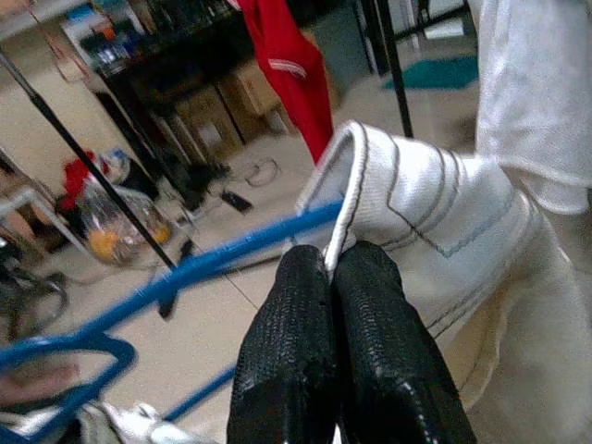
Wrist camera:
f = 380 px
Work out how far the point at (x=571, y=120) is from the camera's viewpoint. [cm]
Around 35.3 cm.
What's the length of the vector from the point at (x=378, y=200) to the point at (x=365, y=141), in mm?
Around 16 mm.
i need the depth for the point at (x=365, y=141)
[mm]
Around 98 mm.
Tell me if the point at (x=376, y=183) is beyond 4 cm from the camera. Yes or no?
Yes.
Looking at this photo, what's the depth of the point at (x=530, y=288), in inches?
Around 5.4 in.
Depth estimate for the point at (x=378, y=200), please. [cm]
Around 9.6 cm.
